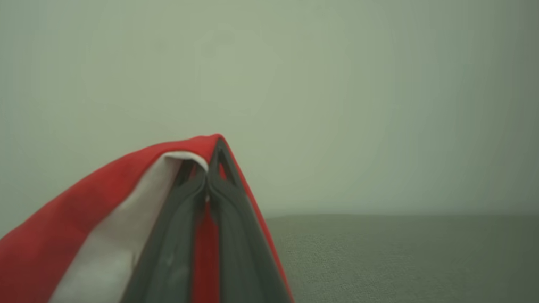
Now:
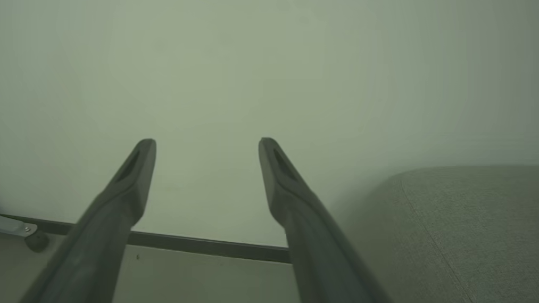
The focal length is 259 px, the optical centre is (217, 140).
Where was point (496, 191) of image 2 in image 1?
[308, 240]
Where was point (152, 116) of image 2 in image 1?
[41, 164]
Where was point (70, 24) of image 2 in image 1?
out of view
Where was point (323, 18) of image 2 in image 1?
[195, 100]
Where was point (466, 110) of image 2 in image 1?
[300, 175]
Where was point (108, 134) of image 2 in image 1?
out of view
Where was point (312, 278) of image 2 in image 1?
on the gripper
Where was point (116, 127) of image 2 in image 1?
[1, 172]
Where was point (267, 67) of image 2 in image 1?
[152, 131]
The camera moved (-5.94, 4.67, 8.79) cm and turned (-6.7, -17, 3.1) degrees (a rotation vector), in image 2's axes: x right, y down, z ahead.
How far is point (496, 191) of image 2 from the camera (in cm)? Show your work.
Same point in image 1: (308, 240)
Lens distortion: too large to triangulate
Estimated depth ≈ 30.2 cm
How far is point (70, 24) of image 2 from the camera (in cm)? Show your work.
Same point in image 1: out of view, so can't triangulate
Estimated depth ≈ 45.9 cm
